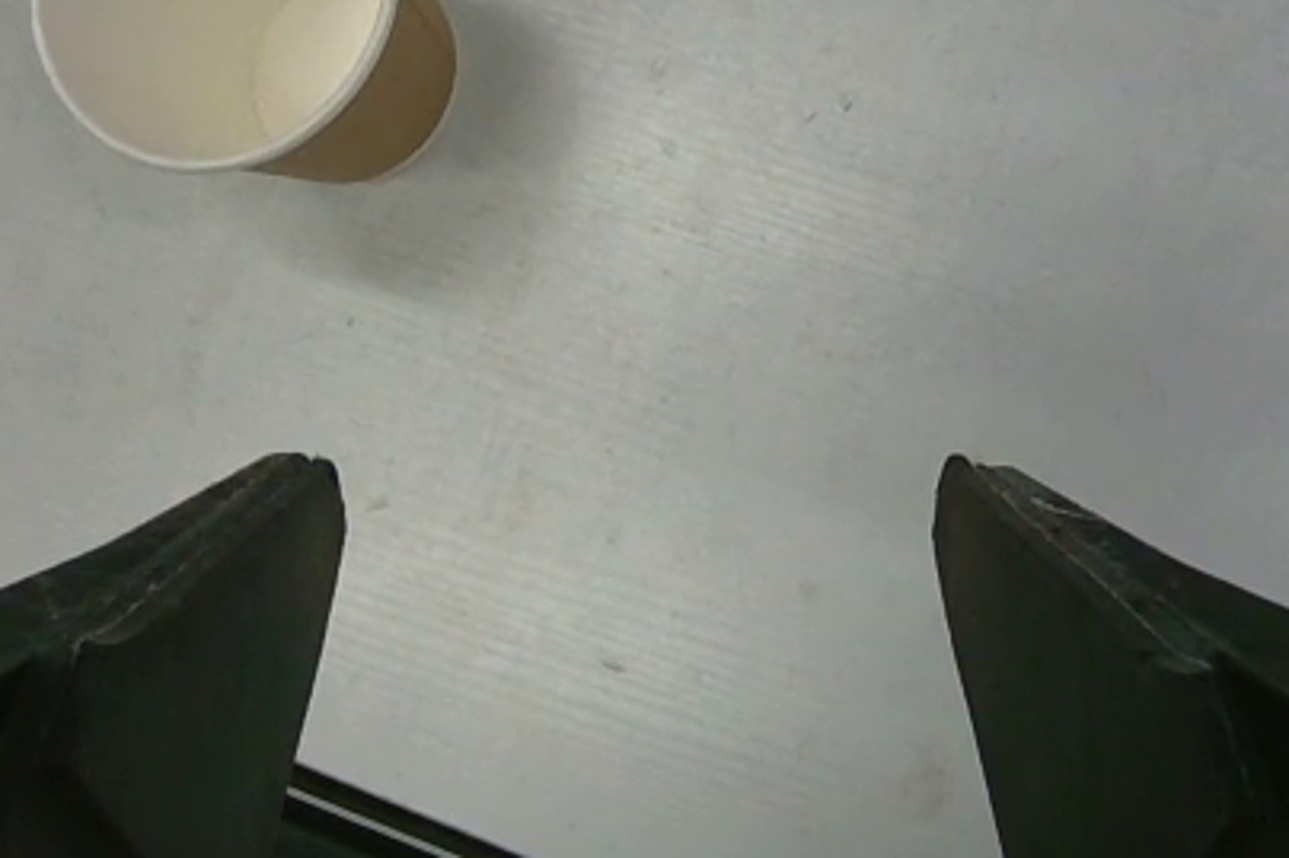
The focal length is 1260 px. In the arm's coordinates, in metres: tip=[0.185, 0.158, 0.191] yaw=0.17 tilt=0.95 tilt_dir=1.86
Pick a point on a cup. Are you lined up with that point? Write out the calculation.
Cup: at (237, 14)
Spot straight below the gripper: (741, 393)
Error right in the image ≈ -0.141 m
Error up in the image ≈ 0.106 m
Image right, in the arm's axes = (cos(yaw), sin(yaw)) = (cos(0.17), sin(0.17)) = (0.986, 0.169)
Image up, in the arm's axes = (-sin(yaw), cos(yaw)) = (-0.169, 0.986)
Move = error right × image right + error up × image up = -0.141 × (0.986, 0.169) + 0.106 × (-0.169, 0.986) = (-0.157, 0.081) m
New position = tip + move = (0.185, 0.158) + (-0.157, 0.081) = (0.028, 0.239) m
Distance to move = √((-0.157)² + 0.081²) = 0.177 m
Lined up (within 0.02 m)? 0.177 ≥ 0.02, so no
